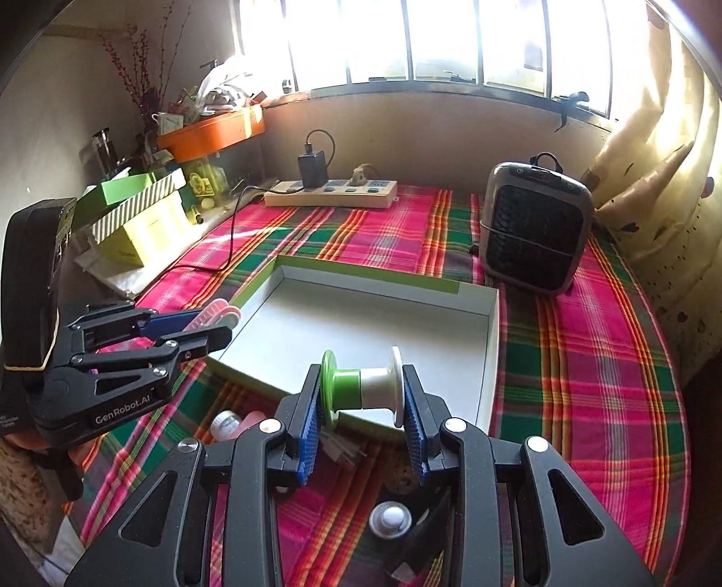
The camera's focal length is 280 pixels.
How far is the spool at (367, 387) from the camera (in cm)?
10.1
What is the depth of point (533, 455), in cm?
5.7
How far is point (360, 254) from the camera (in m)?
0.346
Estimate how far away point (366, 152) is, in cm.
54.6
